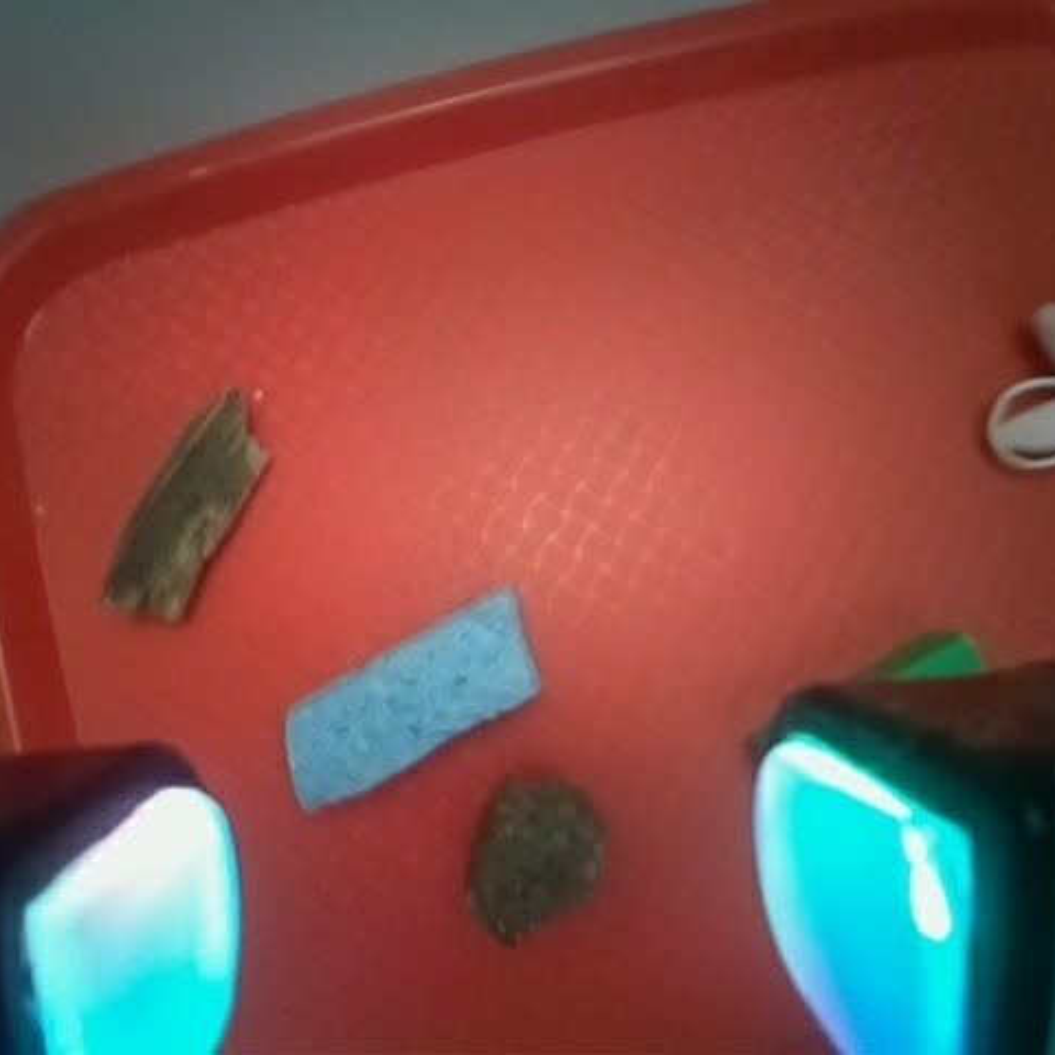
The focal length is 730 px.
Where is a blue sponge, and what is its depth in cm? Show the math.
Position in the image: (368, 726)
Opposite edges: (290, 770), (524, 640)
Size in the image = sqrt((524 - 290)^2 + (770 - 640)^2) = 268 px
Physical size: about 6.6 cm
Depth = focal length * physical size / size in the image = 730 * 6.6 / 268 = 18.0 cm
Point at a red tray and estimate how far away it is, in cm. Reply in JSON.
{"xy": [631, 328], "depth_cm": 21.0}
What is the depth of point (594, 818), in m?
0.188
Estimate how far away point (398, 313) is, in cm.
21.2
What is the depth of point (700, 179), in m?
0.215
